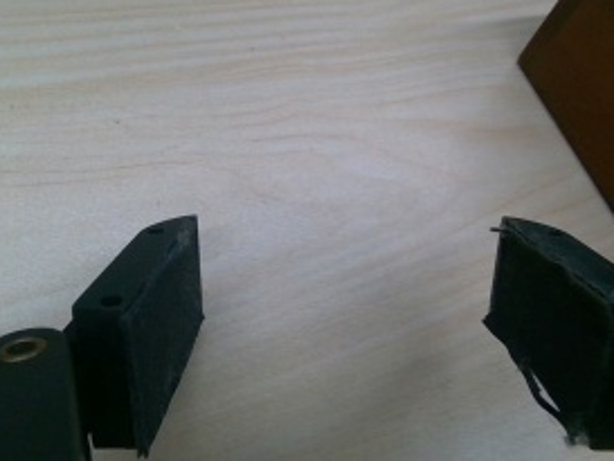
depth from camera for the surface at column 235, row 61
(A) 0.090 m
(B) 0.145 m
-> B
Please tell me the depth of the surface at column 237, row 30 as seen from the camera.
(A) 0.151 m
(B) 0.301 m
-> A
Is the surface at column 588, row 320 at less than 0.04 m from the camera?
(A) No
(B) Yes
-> A
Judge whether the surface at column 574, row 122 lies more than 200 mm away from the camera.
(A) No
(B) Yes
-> A
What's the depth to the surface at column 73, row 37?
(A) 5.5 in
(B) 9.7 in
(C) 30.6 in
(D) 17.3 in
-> A
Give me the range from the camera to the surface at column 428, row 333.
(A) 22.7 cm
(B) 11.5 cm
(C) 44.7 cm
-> B
